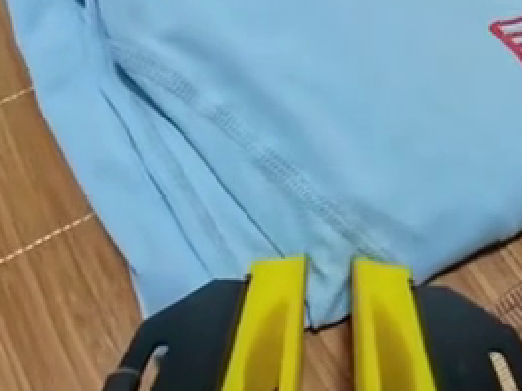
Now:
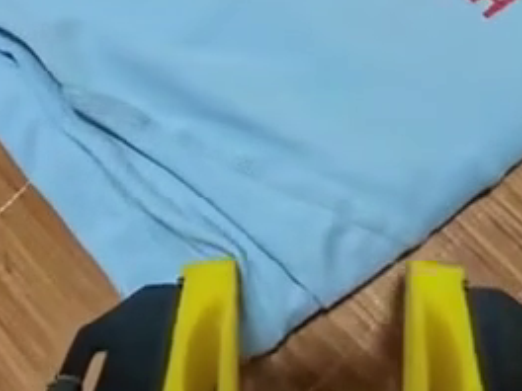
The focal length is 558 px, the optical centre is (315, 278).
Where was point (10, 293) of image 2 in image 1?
out of view
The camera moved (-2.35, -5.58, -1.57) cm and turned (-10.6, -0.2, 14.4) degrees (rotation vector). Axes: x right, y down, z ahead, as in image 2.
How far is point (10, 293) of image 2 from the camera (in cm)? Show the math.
In image 1: out of view, so can't triangulate
Depth by eye ≈ 23.1 cm
